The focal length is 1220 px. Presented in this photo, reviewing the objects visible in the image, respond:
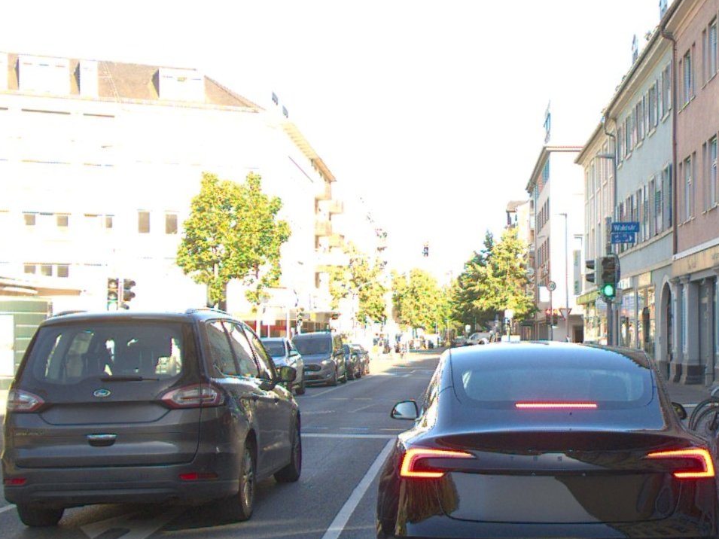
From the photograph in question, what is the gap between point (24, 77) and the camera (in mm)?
83314

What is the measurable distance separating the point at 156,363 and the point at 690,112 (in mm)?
28796

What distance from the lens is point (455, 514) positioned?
5590mm

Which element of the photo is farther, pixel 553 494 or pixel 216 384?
pixel 216 384

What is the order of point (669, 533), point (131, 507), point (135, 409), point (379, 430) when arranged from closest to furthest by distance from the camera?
point (669, 533), point (135, 409), point (131, 507), point (379, 430)

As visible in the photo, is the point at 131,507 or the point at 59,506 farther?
the point at 131,507

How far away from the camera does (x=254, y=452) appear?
10498mm

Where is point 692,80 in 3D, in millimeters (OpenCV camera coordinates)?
(10034, -5496, 36192)

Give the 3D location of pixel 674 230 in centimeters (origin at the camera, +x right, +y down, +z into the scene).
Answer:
(1031, -124, 3915)

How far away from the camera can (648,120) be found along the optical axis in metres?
44.6

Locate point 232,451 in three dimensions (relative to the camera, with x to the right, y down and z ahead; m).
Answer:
(-0.96, 1.33, 9.43)

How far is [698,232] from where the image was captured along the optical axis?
1386 inches

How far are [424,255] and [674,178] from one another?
26160mm

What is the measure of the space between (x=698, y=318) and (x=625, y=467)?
32104 mm

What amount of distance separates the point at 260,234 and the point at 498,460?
47.3 meters

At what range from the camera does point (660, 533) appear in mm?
5412

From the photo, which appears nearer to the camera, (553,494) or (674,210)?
(553,494)

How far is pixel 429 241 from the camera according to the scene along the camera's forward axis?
64.9 meters

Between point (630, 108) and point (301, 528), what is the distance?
42669mm

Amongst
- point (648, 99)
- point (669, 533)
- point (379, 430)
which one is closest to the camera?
point (669, 533)

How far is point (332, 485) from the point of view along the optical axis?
1243 cm

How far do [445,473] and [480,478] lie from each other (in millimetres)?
172

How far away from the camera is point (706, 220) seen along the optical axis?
34042mm
